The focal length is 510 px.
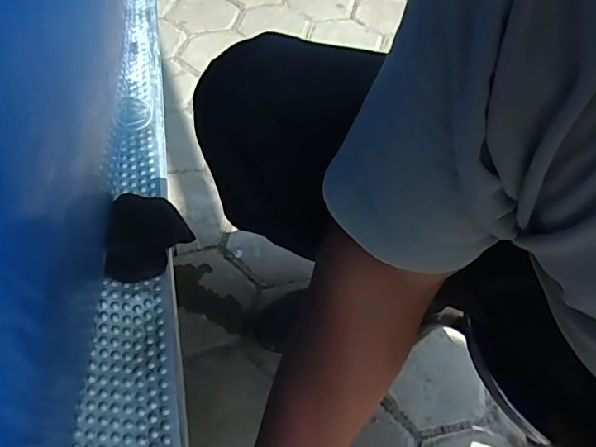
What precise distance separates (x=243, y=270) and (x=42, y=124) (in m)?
0.436

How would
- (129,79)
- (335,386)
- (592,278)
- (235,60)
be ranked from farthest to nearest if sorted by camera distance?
(129,79)
(235,60)
(335,386)
(592,278)

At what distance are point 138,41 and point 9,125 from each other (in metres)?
0.308

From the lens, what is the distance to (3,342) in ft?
1.080

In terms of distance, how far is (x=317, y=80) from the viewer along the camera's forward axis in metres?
0.521

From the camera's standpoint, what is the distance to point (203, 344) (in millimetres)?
849

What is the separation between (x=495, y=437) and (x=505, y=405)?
0.275 metres

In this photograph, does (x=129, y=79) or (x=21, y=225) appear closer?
(x=21, y=225)

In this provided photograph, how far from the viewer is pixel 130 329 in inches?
25.95

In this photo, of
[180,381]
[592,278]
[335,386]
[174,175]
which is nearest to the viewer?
[592,278]

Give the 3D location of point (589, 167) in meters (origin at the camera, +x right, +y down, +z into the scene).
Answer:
(0.128, -0.025, 0.239)

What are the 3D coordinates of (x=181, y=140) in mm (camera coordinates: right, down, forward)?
(-273, -195, 1166)

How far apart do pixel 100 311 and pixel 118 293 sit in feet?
0.113

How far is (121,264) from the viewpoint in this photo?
0.684 meters

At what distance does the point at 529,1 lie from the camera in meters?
0.209

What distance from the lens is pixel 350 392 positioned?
436 millimetres

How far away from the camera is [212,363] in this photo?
2.728ft

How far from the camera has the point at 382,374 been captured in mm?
439

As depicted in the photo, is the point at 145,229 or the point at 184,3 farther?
the point at 184,3

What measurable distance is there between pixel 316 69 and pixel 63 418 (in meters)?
0.490

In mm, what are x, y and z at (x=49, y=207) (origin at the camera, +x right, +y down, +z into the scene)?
(-375, -24, 732)

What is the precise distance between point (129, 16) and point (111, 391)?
760 millimetres
